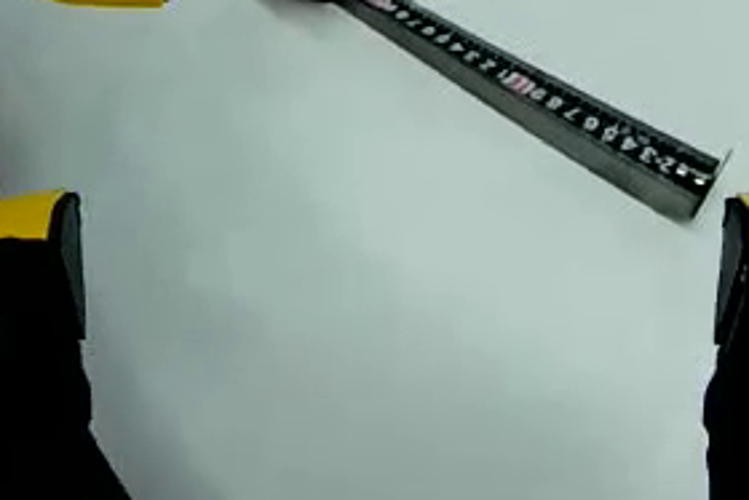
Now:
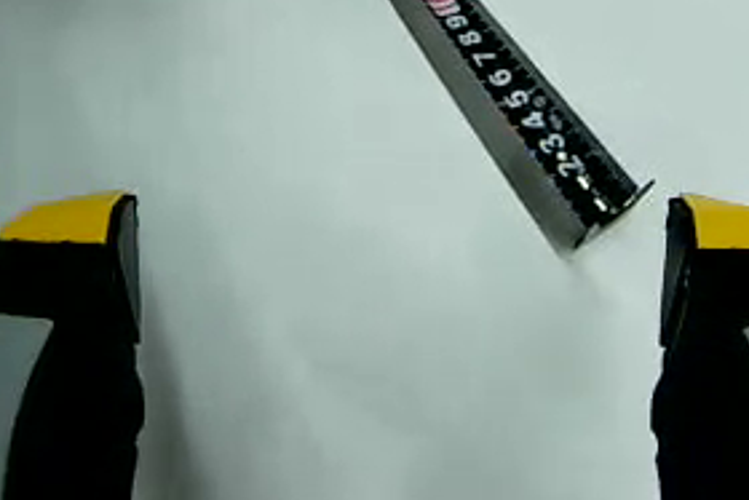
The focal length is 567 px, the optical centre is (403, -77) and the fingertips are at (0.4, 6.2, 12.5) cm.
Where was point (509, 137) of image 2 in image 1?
[613, 161]
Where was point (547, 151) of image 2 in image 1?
[646, 160]
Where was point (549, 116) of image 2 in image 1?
[637, 137]
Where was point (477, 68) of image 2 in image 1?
[571, 122]
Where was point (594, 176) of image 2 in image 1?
[687, 163]
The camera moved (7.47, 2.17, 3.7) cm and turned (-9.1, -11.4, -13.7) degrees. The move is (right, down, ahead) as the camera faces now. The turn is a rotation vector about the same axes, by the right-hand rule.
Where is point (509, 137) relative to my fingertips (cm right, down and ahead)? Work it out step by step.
In image 1: (613, 161)
Lens distortion: too large to triangulate
Depth: about 16.8 cm
Right of the camera: about 3.4 cm
Down from the camera: about 6.8 cm
From the fingertips = (right, down, depth) - fingertips = (3.4, 6.8, 16.8) - (0.4, 6.2, 12.5) = (3.0, 0.6, 4.3) cm
Is that point where the fingertips would close? no
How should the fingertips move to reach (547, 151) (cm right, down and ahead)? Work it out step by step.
In image 1: (646, 160)
Lens distortion: too large to triangulate
Depth: about 16.1 cm
Right of the camera: about 4.4 cm
Down from the camera: about 7.0 cm
From the fingertips = (right, down, depth) - fingertips = (4.4, 7.0, 16.1) - (0.4, 6.2, 12.5) = (4.0, 0.8, 3.6) cm
Is that point where the fingertips would close? no
